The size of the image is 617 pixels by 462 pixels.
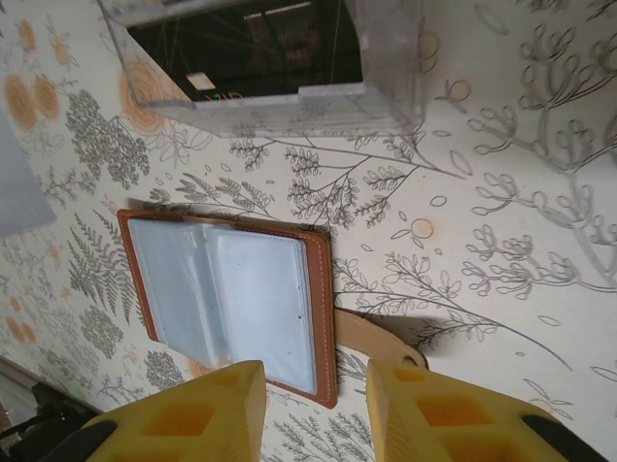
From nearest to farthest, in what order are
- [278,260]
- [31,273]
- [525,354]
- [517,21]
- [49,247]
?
[517,21] → [525,354] → [278,260] → [49,247] → [31,273]

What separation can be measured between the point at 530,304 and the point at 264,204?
12.8 centimetres

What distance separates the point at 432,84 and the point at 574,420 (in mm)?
145

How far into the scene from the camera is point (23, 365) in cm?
51.7

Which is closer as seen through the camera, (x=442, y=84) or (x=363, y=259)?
(x=442, y=84)

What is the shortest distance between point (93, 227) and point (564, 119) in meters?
0.308

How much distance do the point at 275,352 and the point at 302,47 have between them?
160 mm

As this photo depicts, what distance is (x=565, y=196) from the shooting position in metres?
0.127

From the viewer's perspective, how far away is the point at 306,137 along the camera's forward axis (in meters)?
0.171

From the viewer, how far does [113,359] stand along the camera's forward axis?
14.15 inches

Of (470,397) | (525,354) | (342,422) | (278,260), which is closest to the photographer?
(470,397)

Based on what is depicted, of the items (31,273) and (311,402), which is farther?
(31,273)

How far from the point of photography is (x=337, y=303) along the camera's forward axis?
195mm

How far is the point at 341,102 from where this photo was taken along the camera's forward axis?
0.117m

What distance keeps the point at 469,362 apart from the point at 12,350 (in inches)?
23.90

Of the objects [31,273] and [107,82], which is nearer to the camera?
[107,82]

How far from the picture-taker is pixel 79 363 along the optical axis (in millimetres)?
408

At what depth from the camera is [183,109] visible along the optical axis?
0.486ft

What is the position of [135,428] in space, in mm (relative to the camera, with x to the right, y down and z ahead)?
(-28, 33, 62)

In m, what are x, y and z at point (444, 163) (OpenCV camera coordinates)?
(0.052, -0.026, 0.144)

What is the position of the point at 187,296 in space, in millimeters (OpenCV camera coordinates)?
(-75, 40, 233)

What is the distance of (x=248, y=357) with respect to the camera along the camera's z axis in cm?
23.0

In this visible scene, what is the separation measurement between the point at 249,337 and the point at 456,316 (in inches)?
4.65
